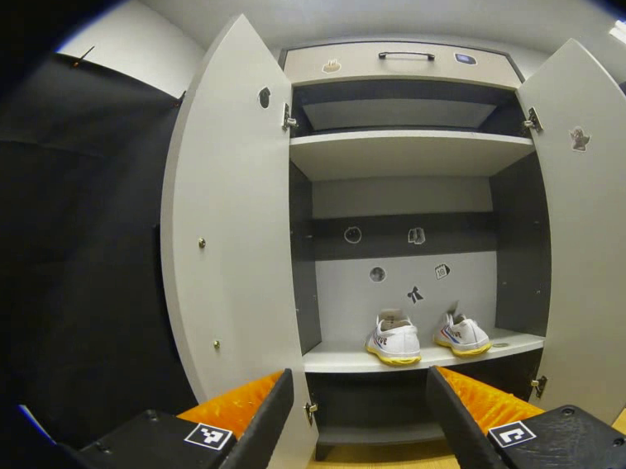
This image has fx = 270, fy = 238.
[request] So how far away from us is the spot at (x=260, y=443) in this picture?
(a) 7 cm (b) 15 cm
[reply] (a)
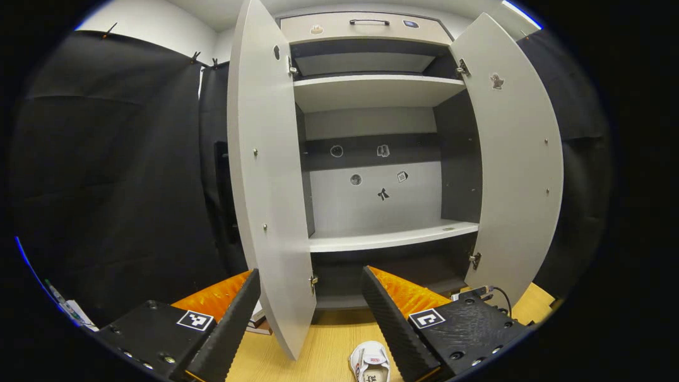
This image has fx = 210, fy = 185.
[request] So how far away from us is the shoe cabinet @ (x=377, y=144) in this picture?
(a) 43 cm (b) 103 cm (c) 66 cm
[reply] (c)
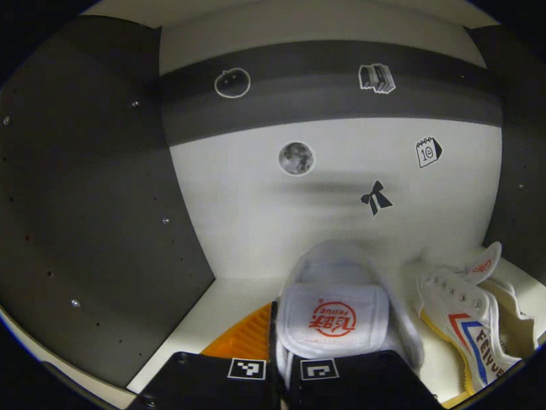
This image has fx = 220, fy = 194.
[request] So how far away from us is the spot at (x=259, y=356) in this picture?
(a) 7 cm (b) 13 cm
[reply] (a)
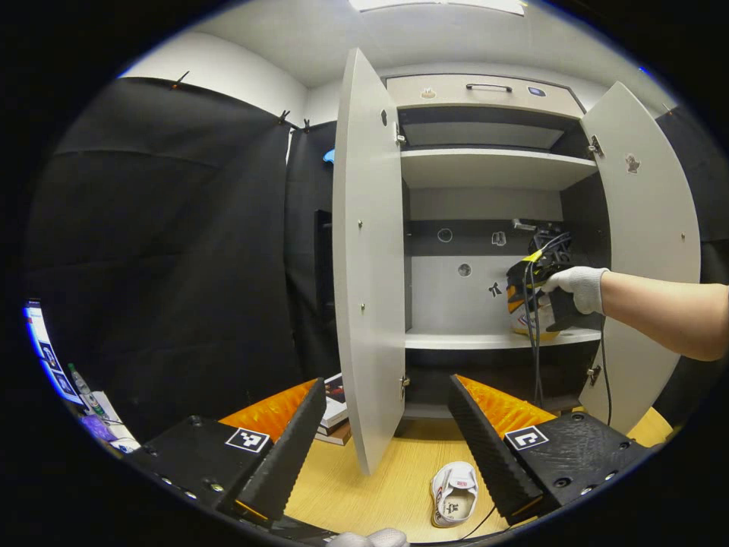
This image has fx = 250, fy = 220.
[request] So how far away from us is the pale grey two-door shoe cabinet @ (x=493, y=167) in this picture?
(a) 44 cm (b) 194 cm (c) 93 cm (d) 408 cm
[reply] (a)
